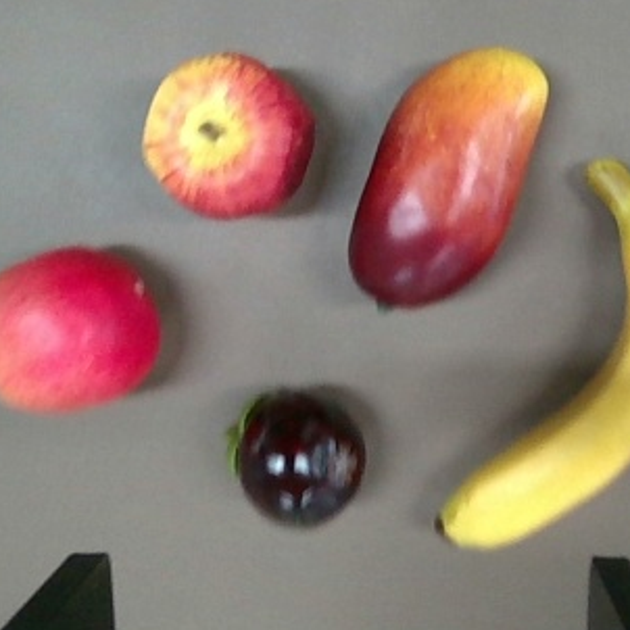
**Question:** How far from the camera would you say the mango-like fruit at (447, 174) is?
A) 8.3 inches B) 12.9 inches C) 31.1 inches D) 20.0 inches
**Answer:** B)

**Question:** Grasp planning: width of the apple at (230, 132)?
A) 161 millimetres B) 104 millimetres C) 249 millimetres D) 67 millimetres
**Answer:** D)

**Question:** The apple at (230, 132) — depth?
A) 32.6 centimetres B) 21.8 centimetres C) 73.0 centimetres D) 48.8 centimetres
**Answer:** A)

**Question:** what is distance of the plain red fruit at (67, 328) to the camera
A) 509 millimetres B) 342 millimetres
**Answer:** B)

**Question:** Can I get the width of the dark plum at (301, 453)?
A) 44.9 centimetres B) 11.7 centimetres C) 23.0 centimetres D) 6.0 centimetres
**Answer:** D)

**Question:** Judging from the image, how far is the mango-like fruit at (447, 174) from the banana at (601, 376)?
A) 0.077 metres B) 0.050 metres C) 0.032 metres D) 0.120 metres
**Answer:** D)

